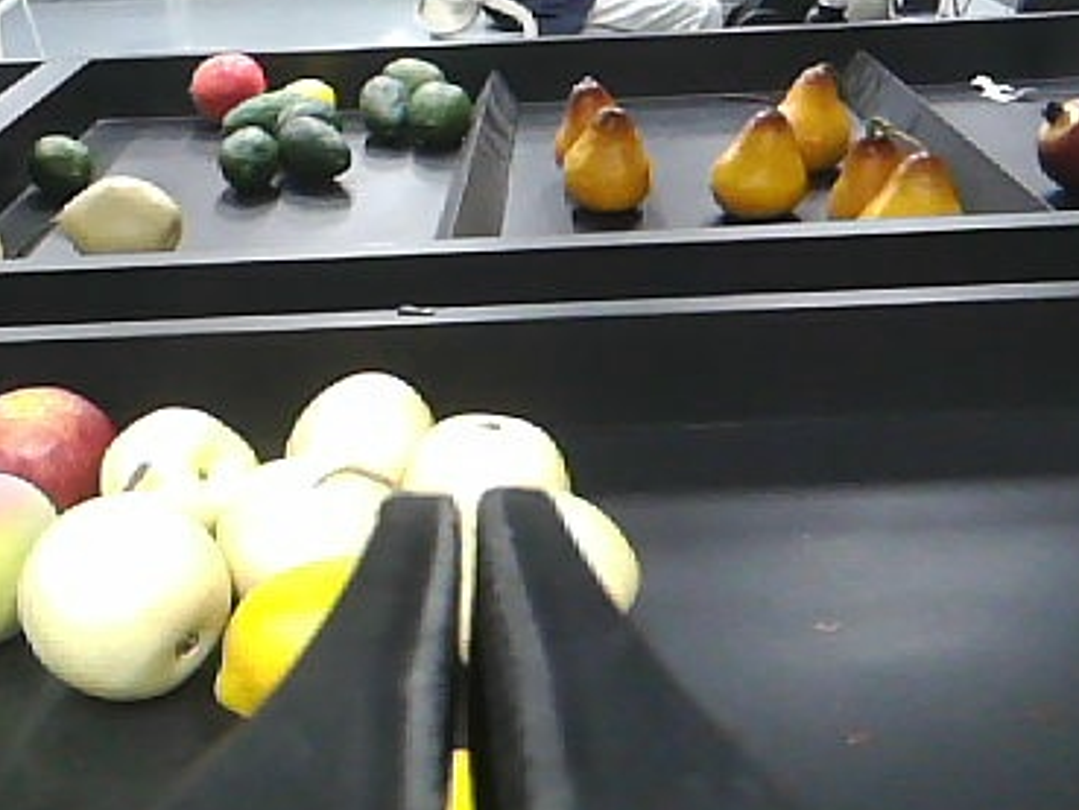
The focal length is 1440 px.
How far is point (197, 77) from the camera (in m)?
1.538
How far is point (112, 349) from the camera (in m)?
0.827
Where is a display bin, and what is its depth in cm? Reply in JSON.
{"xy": [250, 258], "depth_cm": 92.9}
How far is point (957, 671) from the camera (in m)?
0.603
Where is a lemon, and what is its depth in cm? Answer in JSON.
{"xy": [282, 615], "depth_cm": 56.8}
